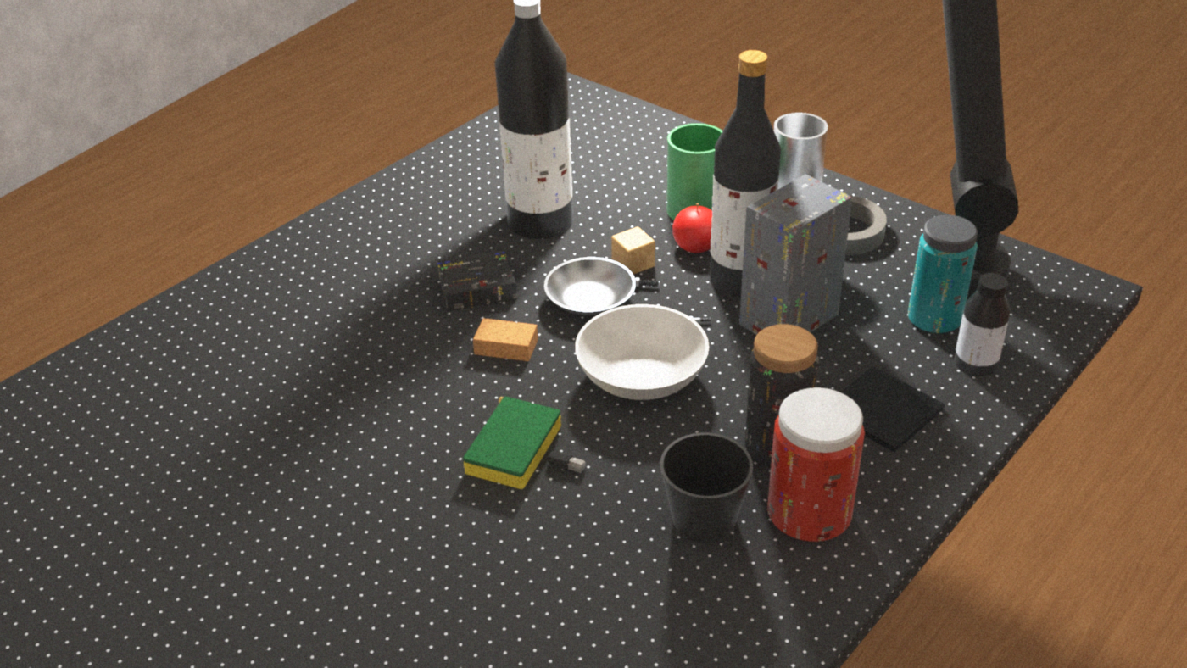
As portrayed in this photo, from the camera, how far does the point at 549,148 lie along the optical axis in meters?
1.560

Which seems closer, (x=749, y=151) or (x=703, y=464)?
(x=703, y=464)

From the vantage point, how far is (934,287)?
1421 mm

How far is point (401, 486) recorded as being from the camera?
129.4 centimetres

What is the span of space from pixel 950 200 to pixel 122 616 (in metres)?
2.423

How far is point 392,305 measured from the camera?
5.037 ft

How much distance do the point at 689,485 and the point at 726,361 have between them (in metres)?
0.223

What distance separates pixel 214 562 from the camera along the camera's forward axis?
1219 millimetres

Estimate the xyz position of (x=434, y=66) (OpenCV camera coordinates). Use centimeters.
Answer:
(-47.6, -80.2, 375.0)

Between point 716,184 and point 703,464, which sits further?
point 716,184

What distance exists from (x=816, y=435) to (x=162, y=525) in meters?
0.656

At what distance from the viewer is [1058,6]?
396.3 cm

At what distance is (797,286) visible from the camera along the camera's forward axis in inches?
55.20

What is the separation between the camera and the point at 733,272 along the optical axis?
1.511 metres

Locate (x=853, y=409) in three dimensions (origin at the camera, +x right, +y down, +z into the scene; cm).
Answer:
(24.3, 7.0, 116.8)

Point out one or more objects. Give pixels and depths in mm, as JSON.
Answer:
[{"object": "box", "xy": [476, 280], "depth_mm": 1527}, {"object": "bottle", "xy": [741, 173], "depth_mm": 1423}]

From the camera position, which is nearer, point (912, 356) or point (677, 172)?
point (912, 356)

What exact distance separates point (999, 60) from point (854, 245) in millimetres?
310
